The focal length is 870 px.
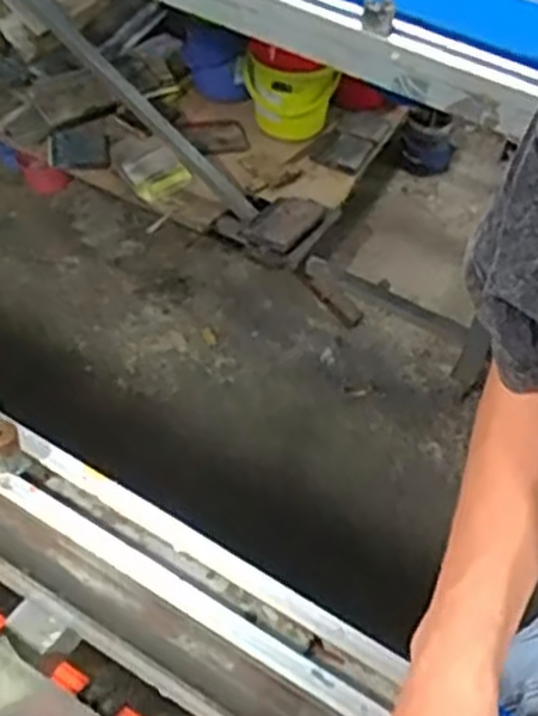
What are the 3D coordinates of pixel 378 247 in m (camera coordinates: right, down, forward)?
(0.255, -0.257, 2.009)

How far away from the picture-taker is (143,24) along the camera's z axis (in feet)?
6.76

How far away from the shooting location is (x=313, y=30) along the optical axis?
3.574ft

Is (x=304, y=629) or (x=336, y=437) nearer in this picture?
(x=304, y=629)

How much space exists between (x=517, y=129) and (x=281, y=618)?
2.241 ft

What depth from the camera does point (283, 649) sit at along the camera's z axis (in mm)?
548

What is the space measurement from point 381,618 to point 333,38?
904mm

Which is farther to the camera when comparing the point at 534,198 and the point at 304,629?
the point at 304,629

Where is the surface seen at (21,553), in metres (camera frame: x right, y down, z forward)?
(-0.172, 0.136, 0.613)

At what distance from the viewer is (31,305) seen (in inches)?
69.85

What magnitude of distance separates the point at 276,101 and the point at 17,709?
156.8 centimetres

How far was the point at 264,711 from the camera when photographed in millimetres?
551

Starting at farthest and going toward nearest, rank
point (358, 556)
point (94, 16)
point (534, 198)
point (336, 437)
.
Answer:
point (94, 16) → point (336, 437) → point (358, 556) → point (534, 198)

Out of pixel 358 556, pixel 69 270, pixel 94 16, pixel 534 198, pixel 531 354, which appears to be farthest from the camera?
pixel 94 16

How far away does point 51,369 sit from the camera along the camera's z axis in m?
1.70

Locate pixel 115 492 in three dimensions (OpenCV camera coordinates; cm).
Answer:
(-10.8, 9.4, 61.7)

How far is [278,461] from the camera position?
164.4 centimetres

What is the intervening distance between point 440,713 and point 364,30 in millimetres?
836

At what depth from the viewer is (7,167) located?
2.01m

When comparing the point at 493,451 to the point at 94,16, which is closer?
the point at 493,451

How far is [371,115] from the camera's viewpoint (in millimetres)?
1960

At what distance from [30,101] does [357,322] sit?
83.4 centimetres

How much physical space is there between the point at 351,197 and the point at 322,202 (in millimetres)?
134
